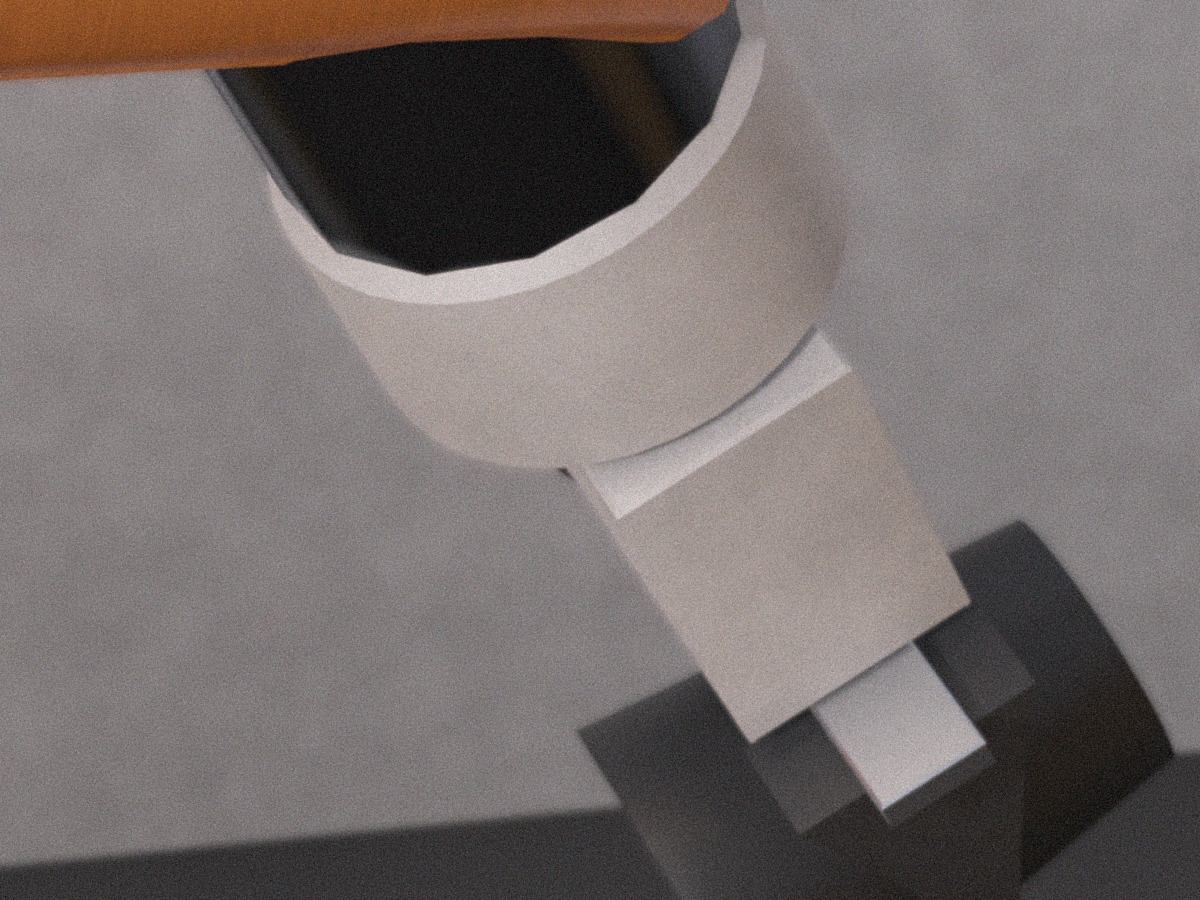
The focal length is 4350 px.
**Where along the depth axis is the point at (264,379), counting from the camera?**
3.21 meters

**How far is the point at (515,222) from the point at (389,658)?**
2.78 meters

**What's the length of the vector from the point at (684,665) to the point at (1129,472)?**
0.39 meters

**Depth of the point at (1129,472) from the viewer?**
3.44 meters

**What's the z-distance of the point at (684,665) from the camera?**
3.39 meters

